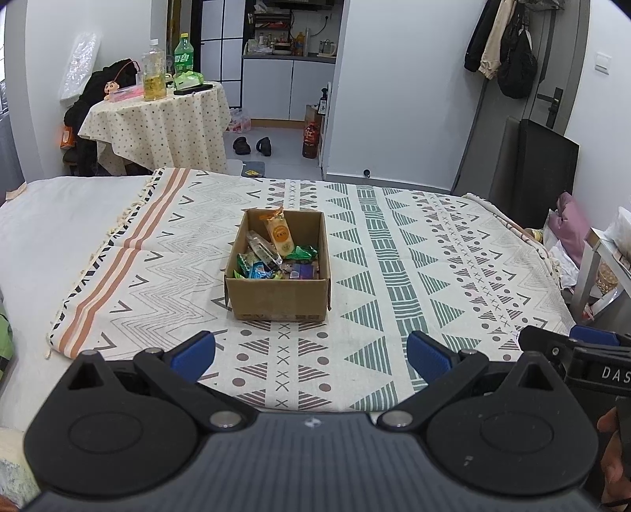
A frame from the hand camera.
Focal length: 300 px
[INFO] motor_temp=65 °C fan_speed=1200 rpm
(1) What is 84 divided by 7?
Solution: It is 12
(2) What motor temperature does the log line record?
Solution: 65 °C
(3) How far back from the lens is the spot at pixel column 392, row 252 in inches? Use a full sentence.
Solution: The distance from the camera to the spot at pixel column 392, row 252 is 25.8 in.
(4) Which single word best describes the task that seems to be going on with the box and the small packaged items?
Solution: Packing
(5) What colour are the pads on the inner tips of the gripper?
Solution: The pads are blue.
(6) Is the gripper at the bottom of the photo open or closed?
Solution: It is open
